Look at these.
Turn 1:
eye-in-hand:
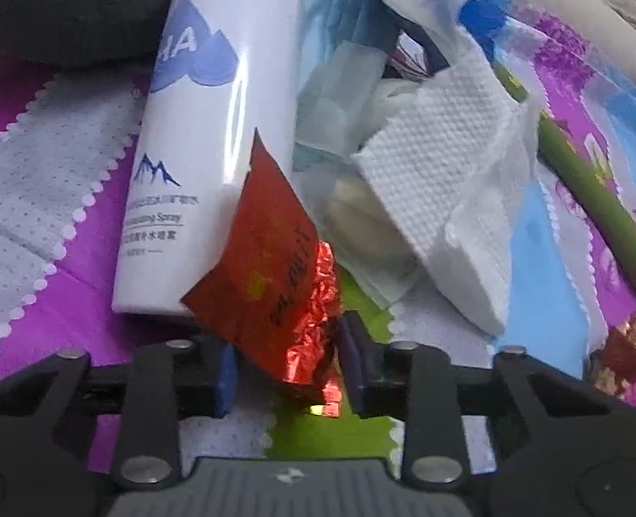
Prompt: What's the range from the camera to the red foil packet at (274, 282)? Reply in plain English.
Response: It's roughly 5.3 in from the lens.

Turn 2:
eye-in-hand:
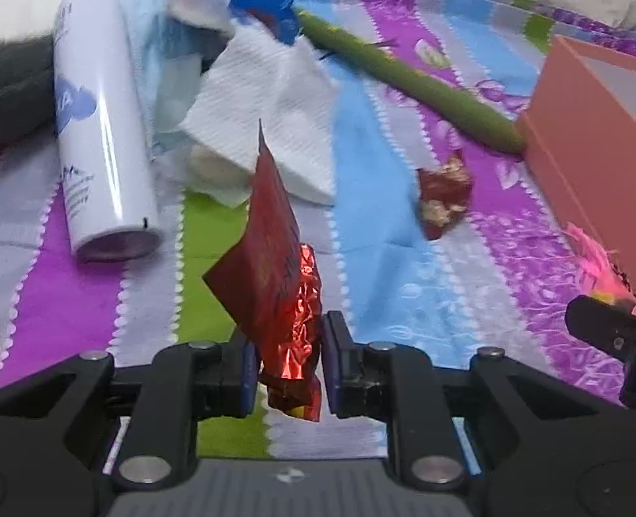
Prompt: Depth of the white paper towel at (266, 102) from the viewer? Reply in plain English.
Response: The white paper towel at (266, 102) sits about 13.6 in away.

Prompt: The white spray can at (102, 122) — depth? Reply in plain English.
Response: Looks like 11.2 in.

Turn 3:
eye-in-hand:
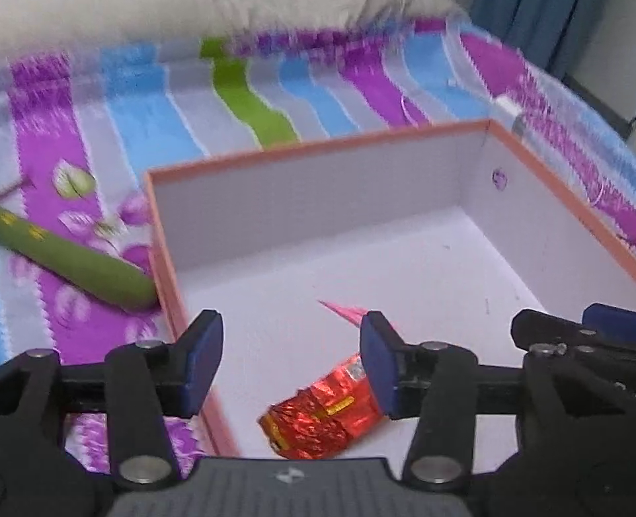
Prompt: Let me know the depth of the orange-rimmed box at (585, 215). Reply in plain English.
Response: I'd say 15.2 in.

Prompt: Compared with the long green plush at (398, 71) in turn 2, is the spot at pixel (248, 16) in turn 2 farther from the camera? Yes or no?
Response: No

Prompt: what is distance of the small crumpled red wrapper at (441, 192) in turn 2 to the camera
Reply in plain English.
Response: That's 14.2 in.

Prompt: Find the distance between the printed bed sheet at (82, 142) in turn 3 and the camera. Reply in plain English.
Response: It's 19.8 in away.

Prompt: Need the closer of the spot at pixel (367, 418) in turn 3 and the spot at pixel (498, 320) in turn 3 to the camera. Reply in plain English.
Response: Closer: the spot at pixel (367, 418) in turn 3

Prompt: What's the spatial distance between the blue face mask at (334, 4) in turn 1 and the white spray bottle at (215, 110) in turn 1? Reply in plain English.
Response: roughly 5.7 in

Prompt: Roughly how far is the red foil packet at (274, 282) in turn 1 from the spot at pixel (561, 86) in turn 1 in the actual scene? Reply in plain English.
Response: Somewhere around 20.2 in.

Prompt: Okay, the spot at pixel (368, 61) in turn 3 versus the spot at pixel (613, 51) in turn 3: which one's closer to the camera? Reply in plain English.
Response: I'd say the spot at pixel (368, 61) in turn 3.

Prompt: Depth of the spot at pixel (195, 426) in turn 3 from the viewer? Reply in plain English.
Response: The depth is 13.5 in.

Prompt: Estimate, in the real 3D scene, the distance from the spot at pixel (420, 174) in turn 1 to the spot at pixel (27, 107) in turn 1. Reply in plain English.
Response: Close to 7.8 in.

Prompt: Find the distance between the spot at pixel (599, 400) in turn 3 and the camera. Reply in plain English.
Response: Around 3.0 in.

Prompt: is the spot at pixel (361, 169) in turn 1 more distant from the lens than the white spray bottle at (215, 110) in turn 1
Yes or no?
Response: Yes

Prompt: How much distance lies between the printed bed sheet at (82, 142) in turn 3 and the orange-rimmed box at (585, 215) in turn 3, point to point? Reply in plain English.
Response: Close to 20.5 in.

